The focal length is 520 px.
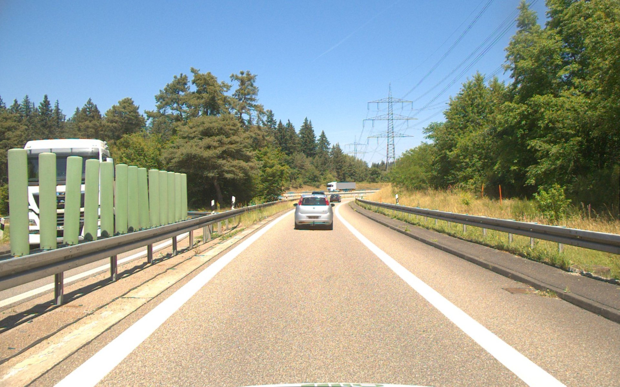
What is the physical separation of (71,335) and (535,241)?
422 inches

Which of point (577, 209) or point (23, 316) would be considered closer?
point (23, 316)

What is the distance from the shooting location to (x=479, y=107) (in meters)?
43.8

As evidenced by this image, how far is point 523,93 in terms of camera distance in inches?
1172

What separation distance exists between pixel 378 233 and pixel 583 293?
1323 centimetres

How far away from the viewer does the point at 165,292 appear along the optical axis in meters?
7.95

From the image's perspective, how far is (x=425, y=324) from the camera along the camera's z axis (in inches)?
243

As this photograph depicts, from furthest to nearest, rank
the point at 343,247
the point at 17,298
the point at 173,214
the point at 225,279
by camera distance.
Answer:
the point at 343,247, the point at 173,214, the point at 225,279, the point at 17,298

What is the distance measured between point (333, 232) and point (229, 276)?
11.2 m

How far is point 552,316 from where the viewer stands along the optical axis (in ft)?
21.8

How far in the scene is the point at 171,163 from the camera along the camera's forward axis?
152 feet

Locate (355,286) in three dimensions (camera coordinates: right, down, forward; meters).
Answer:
(0.68, 1.54, 8.75)

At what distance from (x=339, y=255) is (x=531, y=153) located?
65.5ft

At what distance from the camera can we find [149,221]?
1068 centimetres

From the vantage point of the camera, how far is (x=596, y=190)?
22112 mm

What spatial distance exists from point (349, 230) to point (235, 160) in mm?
29052

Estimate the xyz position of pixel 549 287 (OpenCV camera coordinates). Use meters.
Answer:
(3.76, 1.48, 8.35)

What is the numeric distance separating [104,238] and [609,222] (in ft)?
54.3

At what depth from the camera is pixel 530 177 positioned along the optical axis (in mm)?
26172

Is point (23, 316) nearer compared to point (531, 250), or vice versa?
point (23, 316)

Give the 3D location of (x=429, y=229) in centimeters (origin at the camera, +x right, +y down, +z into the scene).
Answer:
(441, 145, 2003)

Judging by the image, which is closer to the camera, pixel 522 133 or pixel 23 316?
pixel 23 316

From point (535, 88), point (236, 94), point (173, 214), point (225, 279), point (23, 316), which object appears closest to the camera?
point (23, 316)
